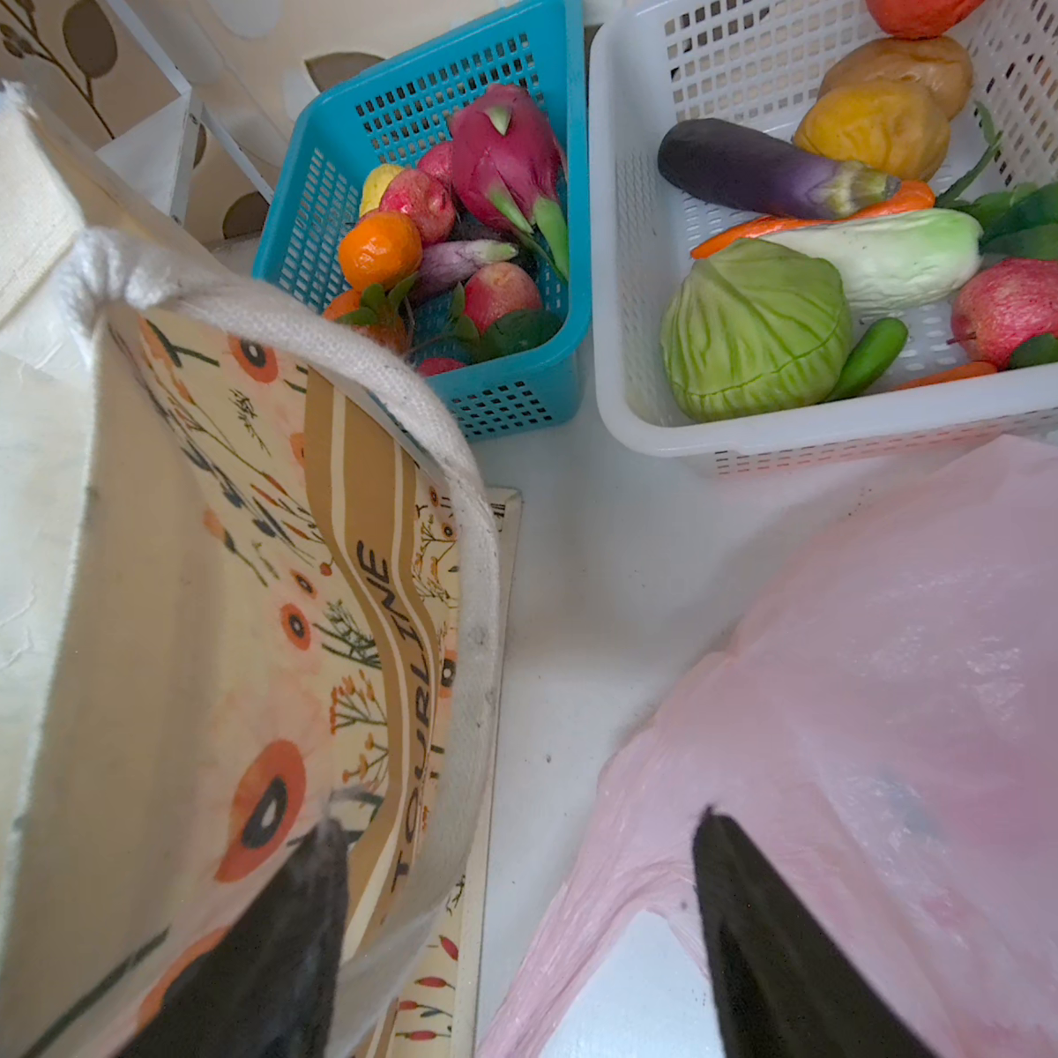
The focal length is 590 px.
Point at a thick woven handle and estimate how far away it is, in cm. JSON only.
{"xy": [116, 270], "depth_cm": 12.2}
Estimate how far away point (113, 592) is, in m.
0.104
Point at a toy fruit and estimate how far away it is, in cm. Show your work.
Position in the image: (381, 251)
Opposite edges: (344, 275), (415, 226)
Size in the image = sqrt((415 - 344)**2 + (275 - 226)**2) = 86 px
True size ~ 6.1 cm
Distance from the camera = focal length * true size / size in the image = 590 * 6.1 / 86 = 41.8 cm
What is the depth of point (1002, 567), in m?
0.225
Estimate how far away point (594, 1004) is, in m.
0.277
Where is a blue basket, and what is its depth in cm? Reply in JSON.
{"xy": [381, 119], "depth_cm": 53.9}
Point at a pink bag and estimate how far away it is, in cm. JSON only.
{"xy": [1016, 721], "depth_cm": 22.5}
